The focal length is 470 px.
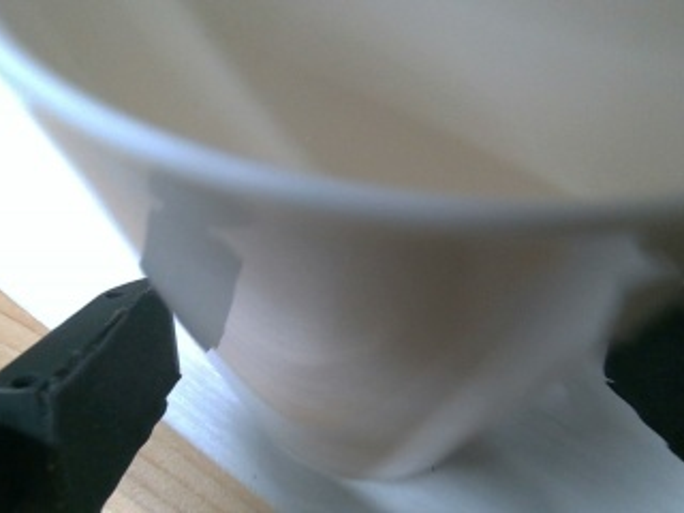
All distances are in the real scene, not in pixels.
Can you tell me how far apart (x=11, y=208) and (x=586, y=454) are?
182 millimetres

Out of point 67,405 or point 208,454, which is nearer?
point 67,405

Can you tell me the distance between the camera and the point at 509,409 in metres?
0.107

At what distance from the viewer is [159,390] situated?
0.269 feet

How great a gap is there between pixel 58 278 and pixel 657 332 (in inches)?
5.82

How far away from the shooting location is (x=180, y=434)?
126mm

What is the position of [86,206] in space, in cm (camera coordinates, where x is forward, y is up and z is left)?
(14.8, 1.6, 8.1)

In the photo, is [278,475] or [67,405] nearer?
[67,405]

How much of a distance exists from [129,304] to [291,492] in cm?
6.5

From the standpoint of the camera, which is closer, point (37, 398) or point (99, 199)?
point (37, 398)

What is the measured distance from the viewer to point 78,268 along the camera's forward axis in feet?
0.454

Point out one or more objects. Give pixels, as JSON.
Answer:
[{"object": "cup", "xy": [411, 321]}]

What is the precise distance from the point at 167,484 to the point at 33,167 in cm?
11.6

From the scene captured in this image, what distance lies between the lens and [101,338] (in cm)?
6.7

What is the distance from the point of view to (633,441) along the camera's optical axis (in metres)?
0.114

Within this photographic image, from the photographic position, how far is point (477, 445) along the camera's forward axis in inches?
4.46

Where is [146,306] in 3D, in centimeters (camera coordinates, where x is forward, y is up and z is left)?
(7.8, -0.8, 3.3)

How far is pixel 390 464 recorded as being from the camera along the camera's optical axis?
10.7cm
